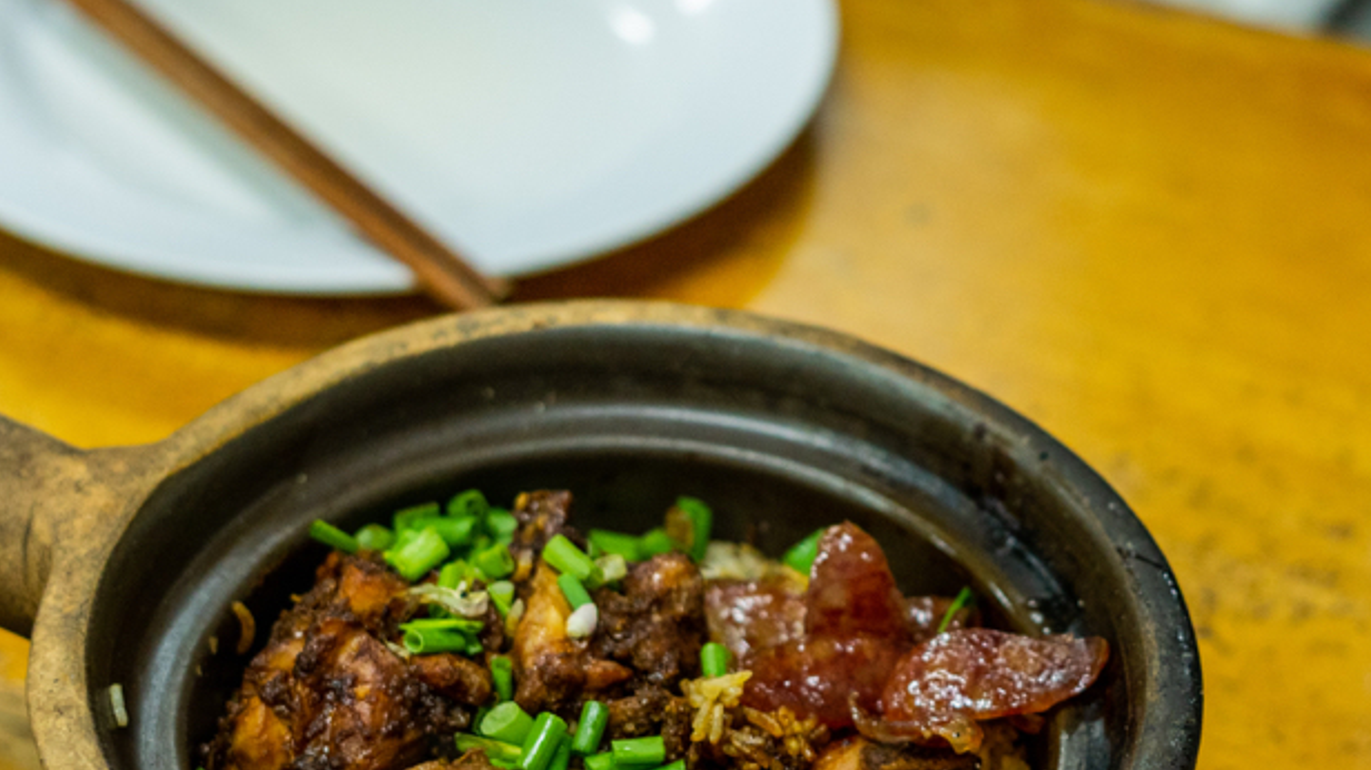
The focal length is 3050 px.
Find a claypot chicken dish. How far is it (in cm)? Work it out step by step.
Position in the image: (644, 704)
Edges: (234, 704), (1036, 764)
Size in pixels = √((1036 − 234)² + (764 − 704)²) = 804 px
Actual size ≈ 13.3 cm
Distance from the camera = focal length × actual size ÷ size in pixels = 3050 × 13.3 ÷ 804 = 50.5 cm
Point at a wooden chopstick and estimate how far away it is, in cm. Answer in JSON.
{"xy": [174, 56], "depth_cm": 70.4}
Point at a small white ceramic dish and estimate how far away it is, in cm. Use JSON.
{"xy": [348, 14], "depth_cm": 77.2}
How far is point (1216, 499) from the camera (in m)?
0.650
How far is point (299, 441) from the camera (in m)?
0.515
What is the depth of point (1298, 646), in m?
0.618
